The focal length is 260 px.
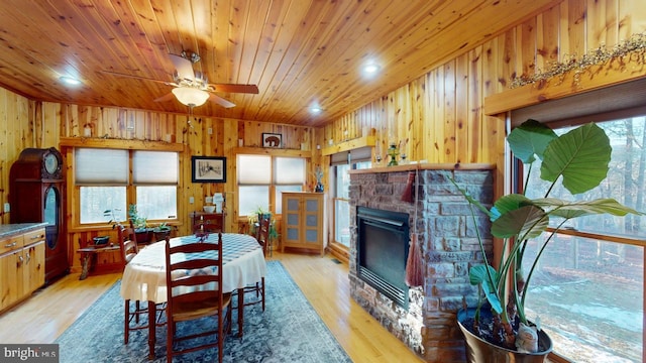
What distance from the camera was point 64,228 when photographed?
4004 mm

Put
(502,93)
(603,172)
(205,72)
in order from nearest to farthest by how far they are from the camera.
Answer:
(603,172)
(502,93)
(205,72)

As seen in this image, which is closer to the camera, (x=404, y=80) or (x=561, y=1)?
(x=561, y=1)

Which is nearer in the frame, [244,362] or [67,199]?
[244,362]

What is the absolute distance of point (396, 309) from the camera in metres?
2.49

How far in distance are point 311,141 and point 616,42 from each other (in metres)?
4.61

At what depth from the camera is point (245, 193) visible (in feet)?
17.4

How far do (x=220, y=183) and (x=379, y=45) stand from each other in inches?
153

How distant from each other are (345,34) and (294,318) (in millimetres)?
2796

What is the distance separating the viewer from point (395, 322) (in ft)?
8.16

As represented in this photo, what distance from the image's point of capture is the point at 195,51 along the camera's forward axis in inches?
96.7

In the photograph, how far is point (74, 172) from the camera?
163 inches

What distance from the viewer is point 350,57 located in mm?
2570

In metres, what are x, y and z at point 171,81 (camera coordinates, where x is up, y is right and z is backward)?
(1.21, -1.83, -3.11)

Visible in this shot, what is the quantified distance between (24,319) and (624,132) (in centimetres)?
541

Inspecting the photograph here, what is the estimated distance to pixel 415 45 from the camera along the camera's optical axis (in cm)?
233

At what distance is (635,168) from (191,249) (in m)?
3.02

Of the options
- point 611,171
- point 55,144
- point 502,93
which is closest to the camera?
point 611,171

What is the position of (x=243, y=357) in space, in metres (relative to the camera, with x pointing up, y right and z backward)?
(-1.46, -0.66, -2.14)

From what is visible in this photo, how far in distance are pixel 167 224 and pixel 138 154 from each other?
4.30 ft

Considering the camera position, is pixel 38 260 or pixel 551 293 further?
pixel 38 260

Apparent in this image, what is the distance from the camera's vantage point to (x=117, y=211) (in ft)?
14.4

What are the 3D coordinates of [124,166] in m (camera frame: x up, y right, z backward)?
(0.25, -3.41, -4.43)
